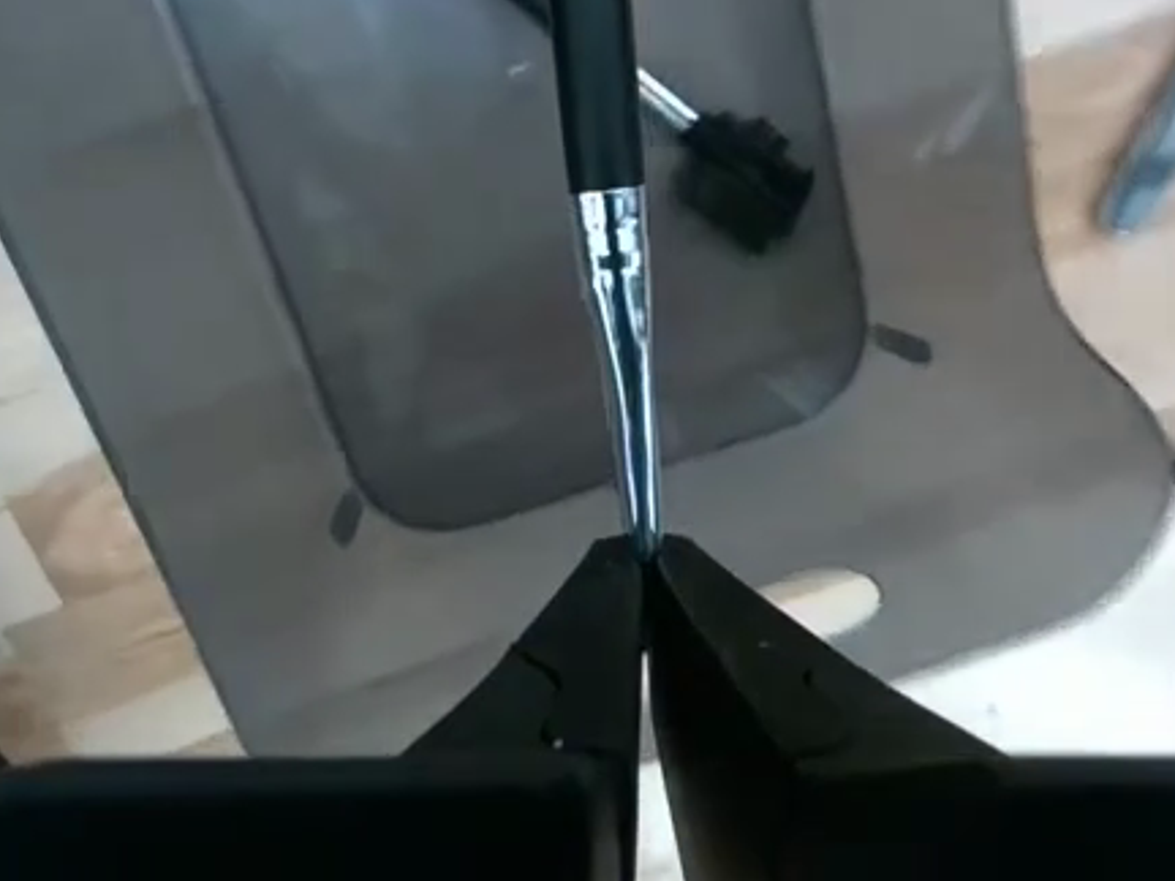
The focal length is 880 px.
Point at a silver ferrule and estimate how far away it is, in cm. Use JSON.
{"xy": [607, 210], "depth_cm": 9.0}
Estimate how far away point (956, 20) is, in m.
0.183
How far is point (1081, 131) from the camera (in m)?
0.194
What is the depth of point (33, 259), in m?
0.176
